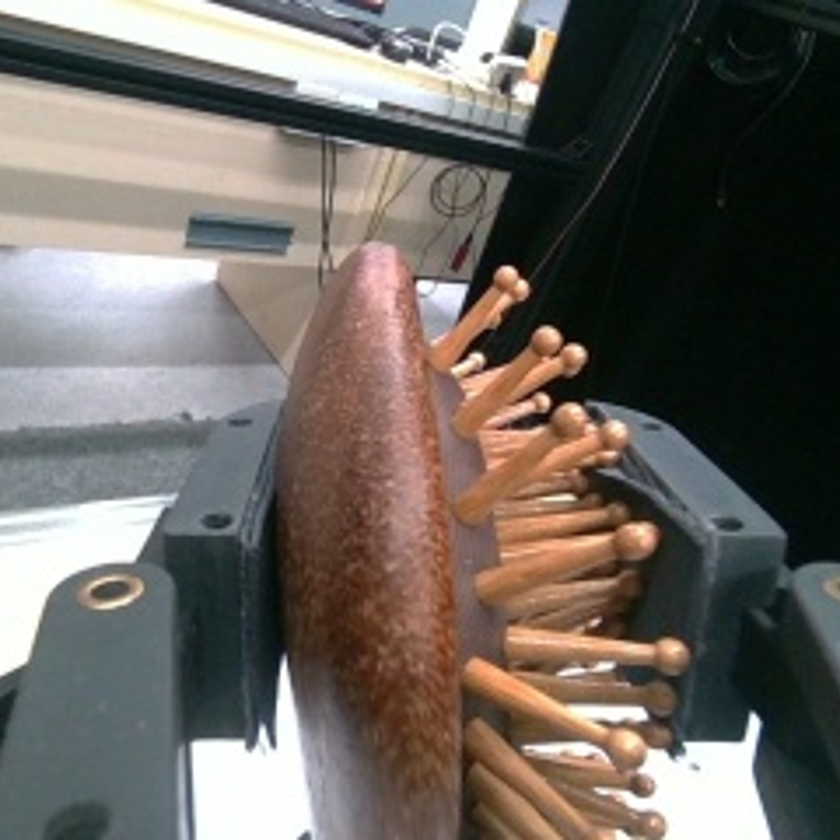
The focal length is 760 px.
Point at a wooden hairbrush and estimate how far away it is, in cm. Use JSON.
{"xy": [400, 642], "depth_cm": 7.1}
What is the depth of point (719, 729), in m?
0.082
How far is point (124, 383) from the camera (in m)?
1.569
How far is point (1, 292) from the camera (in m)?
1.705
